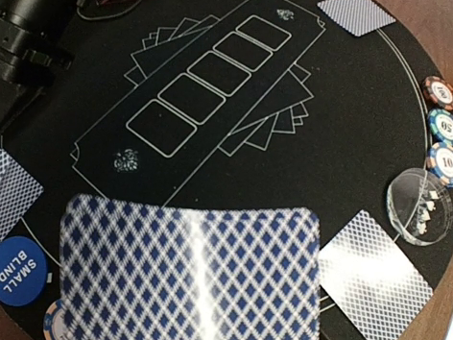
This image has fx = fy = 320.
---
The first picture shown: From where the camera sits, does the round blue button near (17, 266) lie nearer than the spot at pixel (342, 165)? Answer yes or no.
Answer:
yes
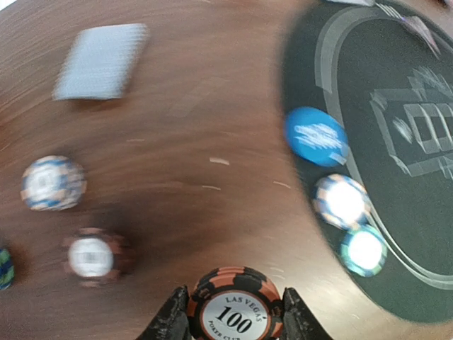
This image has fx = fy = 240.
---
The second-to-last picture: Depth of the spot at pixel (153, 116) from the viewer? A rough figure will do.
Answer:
approx. 238 millimeters
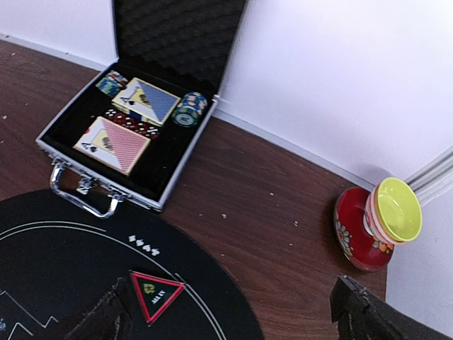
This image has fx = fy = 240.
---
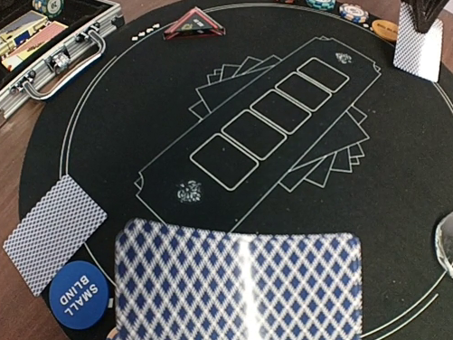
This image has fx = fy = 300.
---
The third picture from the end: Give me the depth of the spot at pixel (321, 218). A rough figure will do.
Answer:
approx. 177 millimeters
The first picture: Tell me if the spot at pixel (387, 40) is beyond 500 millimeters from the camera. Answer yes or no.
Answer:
no
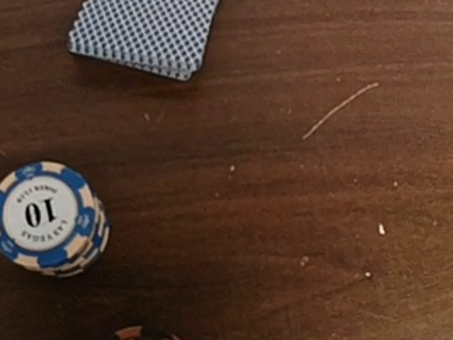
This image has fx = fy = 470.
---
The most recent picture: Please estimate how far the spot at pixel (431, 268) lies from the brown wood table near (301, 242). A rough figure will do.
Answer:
approx. 62 millimeters
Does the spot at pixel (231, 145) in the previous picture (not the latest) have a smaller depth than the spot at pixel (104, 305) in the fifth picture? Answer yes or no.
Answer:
no
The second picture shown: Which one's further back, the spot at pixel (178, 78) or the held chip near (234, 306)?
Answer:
the spot at pixel (178, 78)
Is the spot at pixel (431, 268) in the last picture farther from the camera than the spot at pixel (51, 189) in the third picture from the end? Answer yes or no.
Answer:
no
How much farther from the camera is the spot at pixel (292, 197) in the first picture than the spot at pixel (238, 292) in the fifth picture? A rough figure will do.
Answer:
35 millimeters
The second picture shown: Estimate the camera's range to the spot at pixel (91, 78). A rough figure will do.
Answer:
approx. 176 millimeters
